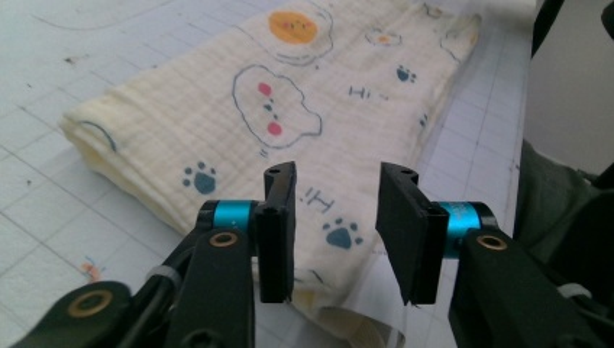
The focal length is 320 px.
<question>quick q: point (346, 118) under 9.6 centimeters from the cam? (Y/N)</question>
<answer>N</answer>
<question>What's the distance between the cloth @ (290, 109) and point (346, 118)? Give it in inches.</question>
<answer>1.4 inches or so.</answer>
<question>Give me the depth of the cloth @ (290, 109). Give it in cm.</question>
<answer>Maybe 18.9 centimeters.</answer>
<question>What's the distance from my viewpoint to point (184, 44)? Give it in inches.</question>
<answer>I'd say 8.3 inches.</answer>
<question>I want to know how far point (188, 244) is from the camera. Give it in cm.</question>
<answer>7.3 centimeters from the camera.</answer>
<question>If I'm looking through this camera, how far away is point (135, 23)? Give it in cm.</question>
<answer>Somewhere near 21.6 centimeters.</answer>
